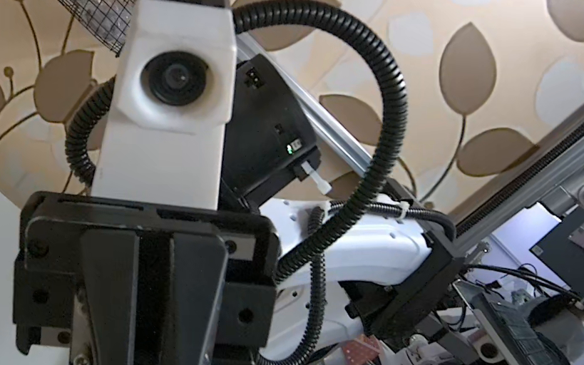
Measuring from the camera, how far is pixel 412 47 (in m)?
0.718

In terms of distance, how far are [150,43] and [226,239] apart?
0.084 meters

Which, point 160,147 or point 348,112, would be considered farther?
point 348,112

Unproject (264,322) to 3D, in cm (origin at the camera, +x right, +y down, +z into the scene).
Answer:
(-1.3, 5.2, 19.5)

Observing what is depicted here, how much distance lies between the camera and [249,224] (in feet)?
0.640

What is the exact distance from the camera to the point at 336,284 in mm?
499

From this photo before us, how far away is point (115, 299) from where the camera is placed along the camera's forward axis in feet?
0.452

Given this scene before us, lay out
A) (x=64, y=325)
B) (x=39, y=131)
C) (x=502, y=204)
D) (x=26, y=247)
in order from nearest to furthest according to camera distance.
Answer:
(x=26, y=247)
(x=64, y=325)
(x=39, y=131)
(x=502, y=204)

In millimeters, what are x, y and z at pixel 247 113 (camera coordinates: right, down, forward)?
(-25, -34, 253)

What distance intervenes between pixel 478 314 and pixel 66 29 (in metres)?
0.694

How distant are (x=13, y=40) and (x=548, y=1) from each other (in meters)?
0.742

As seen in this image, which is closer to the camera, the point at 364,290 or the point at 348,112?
the point at 364,290

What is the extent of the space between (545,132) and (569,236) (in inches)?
5.95

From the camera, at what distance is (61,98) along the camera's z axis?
0.691m

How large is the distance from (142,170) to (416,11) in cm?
61.2

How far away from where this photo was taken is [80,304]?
0.518 feet

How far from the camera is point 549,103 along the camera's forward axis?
2.509 feet

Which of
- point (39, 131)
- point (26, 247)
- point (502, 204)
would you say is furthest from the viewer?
point (502, 204)

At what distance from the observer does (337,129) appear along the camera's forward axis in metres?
0.724

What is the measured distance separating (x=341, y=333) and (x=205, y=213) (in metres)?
0.341

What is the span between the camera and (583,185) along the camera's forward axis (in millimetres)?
769

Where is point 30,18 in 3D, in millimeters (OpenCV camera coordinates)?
(-394, -234, 644)

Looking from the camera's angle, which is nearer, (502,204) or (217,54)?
(217,54)
